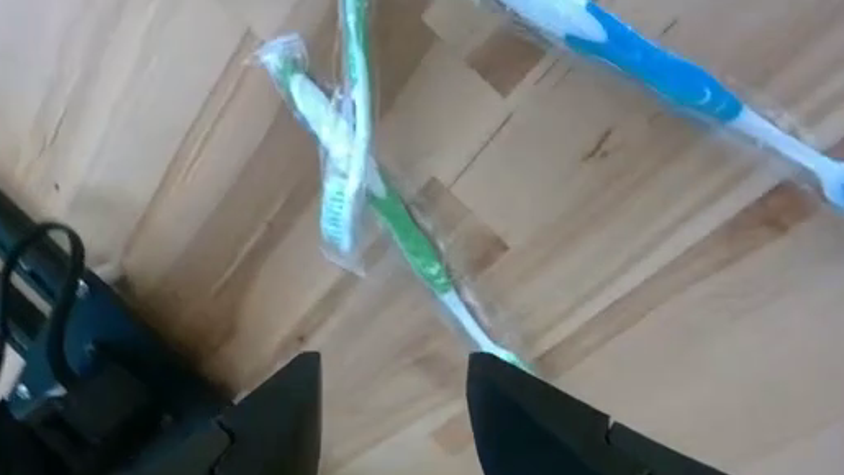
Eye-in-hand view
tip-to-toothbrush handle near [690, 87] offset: Right by 102 millimeters, up by 58 millimeters and forward by 87 millimeters
